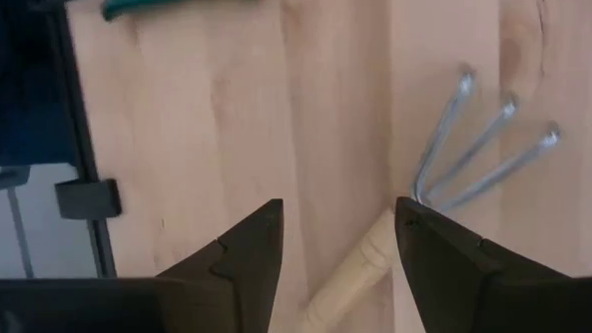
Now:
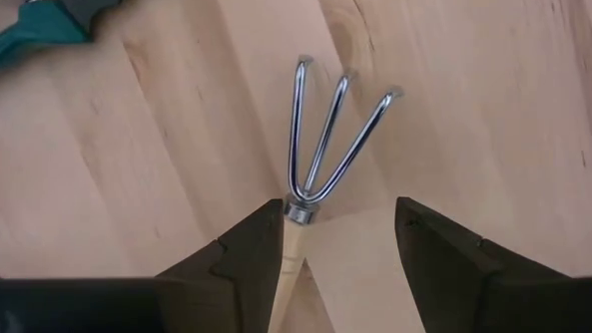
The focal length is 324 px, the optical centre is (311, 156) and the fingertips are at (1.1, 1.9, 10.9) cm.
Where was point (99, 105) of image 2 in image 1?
[241, 56]
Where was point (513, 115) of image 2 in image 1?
out of view
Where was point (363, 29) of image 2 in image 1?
[539, 51]
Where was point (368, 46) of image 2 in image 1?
[538, 72]
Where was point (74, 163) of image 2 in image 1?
[202, 101]
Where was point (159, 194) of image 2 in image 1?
[269, 154]
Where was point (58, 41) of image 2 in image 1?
out of view
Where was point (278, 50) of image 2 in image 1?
[436, 50]
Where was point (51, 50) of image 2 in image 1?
out of view
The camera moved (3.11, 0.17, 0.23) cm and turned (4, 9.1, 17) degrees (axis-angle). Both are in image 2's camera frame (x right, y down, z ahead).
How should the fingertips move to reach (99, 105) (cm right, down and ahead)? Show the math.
In image 1: (241, 56)
Lens distortion: small
With the camera's turn undone = (241, 56) rotated by (-4, -9.1, -17) degrees = (163, 109)
Disparity in x = 163 - 99 = 64 px
Pixels from centre = 163 - 311 = -148 px
Depth = (focal length * move right - pixels from centre * move ahead) / disparity = (324 * 3.11 - (-148) * 0.23) / 64 = (1007.64 - (-34.04)) / 64 = 1041.68 / 64 = 16.3 cm
Right of the camera = (x - centre x) * depth / focal length = (99 - 311) * 16.3 / 324 = -10.7 cm
Down from the camera = (y - centre y) * depth / focal length = (105 - 156) * 16.3 / 324 = -2.6 cm
From the fingertips = (right, down, depth) - fingertips = (-10.7, -2.6, 16.3) - (1.1, 1.9, 10.9) = (-11.8, -4.5, 5.4) cm
Between the fingers? no
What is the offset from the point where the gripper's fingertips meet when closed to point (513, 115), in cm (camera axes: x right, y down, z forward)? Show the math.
In image 1: out of view, so can't triangulate
Estimated depth ~ 13.0 cm
Right of the camera = (x - centre x) * depth / focal length = (513 - 311) * 13.0 / 324 = 8.1 cm
Down from the camera = (y - centre y) * depth / focal length = (115 - 156) * 13.0 / 324 = -1.6 cm
From the fingertips = (right, down, depth) - fingertips = (8.1, -1.6, 13.0) - (1.1, 1.9, 10.9) = (7.0, -3.5, 2.1) cm
Between the fingers? no
